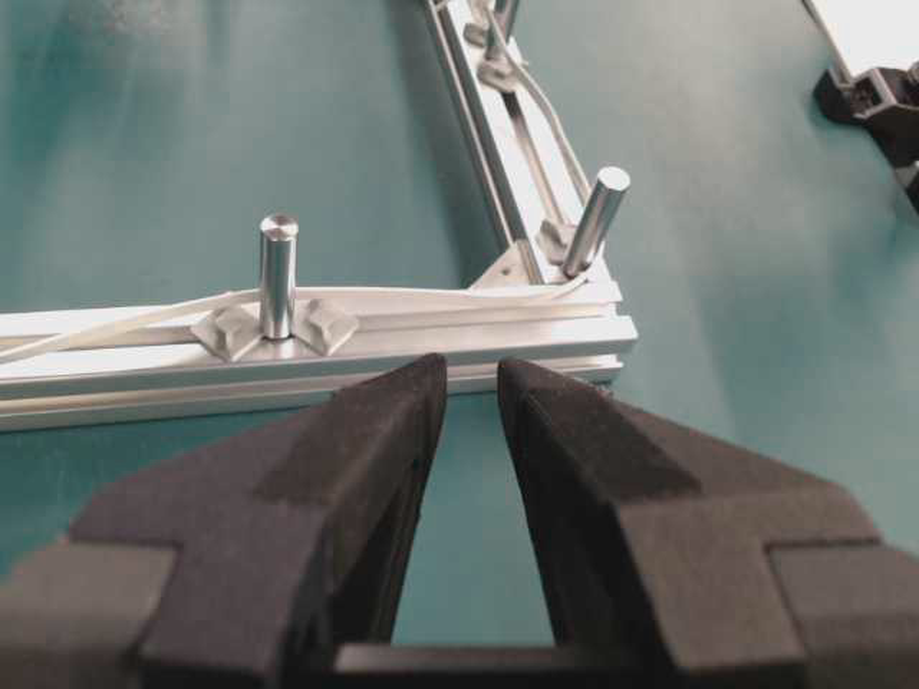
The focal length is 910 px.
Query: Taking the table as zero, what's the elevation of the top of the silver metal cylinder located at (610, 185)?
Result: 8.4 cm
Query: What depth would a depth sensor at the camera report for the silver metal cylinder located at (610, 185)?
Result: 33.6 cm
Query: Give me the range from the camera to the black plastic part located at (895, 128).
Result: 52.9 cm
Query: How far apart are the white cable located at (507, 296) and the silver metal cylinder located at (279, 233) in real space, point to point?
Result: 10.5 cm
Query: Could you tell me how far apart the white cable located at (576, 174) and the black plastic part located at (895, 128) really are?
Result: 22.4 cm
